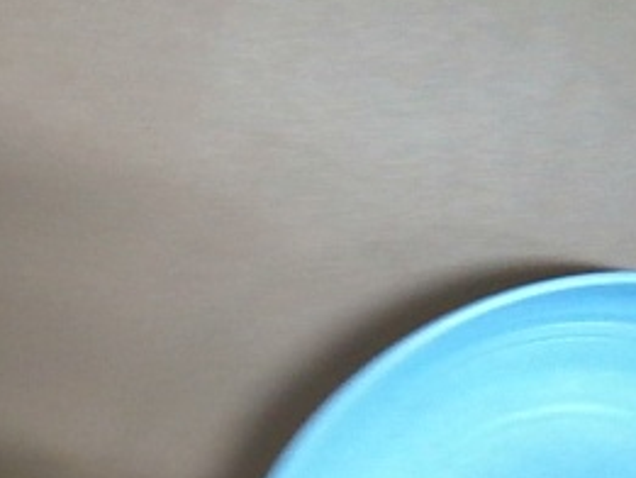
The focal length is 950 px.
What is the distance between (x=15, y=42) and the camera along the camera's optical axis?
8.90 inches

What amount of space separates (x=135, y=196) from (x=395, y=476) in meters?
0.101

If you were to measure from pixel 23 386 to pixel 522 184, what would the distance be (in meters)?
0.139

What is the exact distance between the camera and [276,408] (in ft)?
0.810

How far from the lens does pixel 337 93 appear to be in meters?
0.242

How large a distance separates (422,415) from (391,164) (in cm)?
6.6

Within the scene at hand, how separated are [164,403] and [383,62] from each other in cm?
10.2

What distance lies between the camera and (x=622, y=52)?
0.255 meters

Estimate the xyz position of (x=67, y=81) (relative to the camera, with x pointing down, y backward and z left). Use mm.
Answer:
(-38, -229, 61)

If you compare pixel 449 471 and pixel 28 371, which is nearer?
pixel 28 371

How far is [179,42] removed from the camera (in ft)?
0.766

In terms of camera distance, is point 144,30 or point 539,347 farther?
point 539,347

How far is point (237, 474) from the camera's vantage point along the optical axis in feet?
0.809

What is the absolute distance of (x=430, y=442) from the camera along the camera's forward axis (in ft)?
0.826

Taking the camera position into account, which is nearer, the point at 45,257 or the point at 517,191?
the point at 45,257

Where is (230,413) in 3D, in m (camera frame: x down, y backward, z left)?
(0.046, -0.244, 0.023)

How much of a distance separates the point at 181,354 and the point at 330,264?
0.045m

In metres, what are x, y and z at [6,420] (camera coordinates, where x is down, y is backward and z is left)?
(0.046, -0.233, 0.080)

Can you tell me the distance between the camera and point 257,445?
0.809 feet

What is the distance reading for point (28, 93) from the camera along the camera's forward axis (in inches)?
8.96
